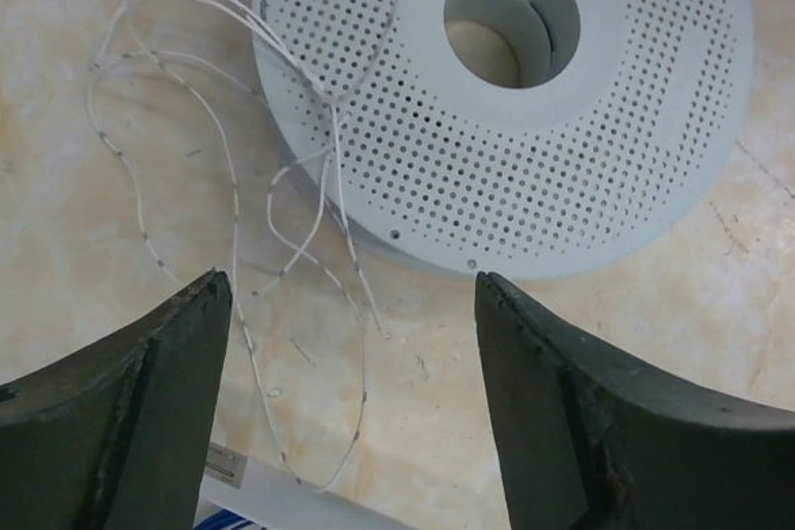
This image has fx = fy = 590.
Relative to my fingers, the perforated white spool seen at (581, 145) is on my right.
The forward distance from the fingertips along the gripper's pointing direction to the perforated white spool seen at (581, 145) is 80 millimeters.
